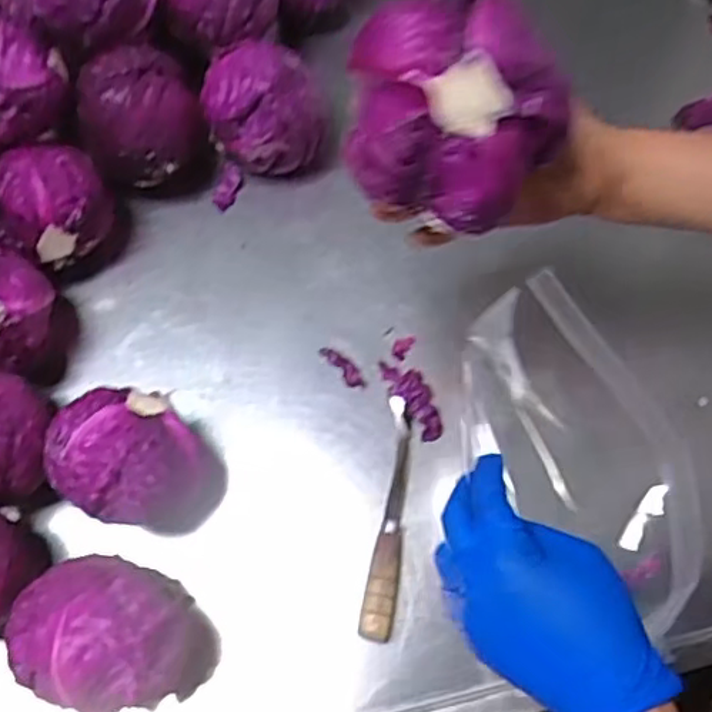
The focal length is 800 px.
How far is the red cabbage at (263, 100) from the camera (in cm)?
77.6
